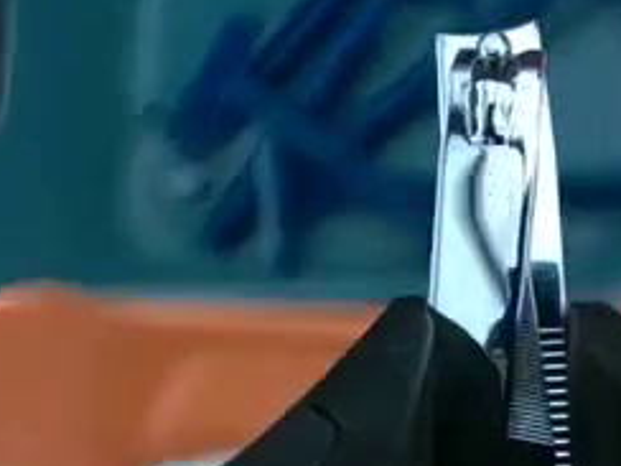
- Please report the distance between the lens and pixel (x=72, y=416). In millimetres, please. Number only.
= 239
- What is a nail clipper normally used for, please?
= Trimming fingernails and toenails
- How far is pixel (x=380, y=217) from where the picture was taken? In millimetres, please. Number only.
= 241
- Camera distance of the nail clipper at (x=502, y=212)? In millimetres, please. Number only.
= 96
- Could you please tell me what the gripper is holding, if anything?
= A silver nail clipper
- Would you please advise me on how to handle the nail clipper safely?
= Please grip it by the body and keep clear of its sharp cutting edges.
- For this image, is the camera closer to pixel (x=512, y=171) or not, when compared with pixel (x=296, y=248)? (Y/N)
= Y
